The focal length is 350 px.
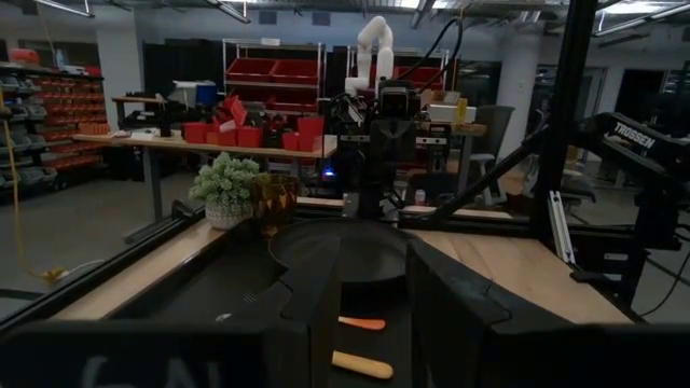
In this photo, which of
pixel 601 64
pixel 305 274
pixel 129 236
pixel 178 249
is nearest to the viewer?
pixel 305 274

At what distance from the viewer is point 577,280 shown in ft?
1.79

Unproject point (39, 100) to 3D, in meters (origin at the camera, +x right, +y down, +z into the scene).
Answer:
(-3.154, -0.990, 3.532)

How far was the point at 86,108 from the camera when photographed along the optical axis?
3988 millimetres

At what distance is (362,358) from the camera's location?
392 millimetres

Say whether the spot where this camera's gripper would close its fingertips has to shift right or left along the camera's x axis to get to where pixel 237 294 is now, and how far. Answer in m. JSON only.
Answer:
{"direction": "left", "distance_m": 0.167}

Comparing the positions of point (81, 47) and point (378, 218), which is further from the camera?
point (81, 47)

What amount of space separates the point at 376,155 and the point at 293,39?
15.544 feet

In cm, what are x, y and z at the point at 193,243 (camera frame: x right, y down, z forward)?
(-27.2, 8.0, 61.3)

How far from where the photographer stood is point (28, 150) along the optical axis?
3420 millimetres

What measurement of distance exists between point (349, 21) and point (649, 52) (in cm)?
360.9

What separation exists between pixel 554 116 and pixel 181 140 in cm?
238.4

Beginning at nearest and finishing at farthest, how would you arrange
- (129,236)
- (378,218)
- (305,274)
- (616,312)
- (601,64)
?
1. (305,274)
2. (616,312)
3. (378,218)
4. (129,236)
5. (601,64)

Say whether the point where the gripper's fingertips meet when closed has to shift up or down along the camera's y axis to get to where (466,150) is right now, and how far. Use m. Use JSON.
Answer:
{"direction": "up", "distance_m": 0.319}

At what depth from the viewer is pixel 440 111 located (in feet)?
7.27

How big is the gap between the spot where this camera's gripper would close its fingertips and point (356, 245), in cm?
54.9

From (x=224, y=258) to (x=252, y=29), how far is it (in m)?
4.96

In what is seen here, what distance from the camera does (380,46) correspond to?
2.28m

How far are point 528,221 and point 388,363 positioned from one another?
489 millimetres

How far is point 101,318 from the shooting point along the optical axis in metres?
0.41

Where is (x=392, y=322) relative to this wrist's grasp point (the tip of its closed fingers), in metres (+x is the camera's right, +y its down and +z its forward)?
(0.049, 0.145, 0.346)

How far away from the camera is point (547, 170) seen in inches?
26.30

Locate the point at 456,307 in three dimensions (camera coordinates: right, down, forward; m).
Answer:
(0.022, 0.022, 0.070)

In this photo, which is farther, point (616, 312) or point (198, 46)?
point (198, 46)

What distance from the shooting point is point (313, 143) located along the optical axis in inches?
96.19

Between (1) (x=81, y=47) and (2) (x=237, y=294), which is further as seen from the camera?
(1) (x=81, y=47)

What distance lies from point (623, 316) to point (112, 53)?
19.709 ft
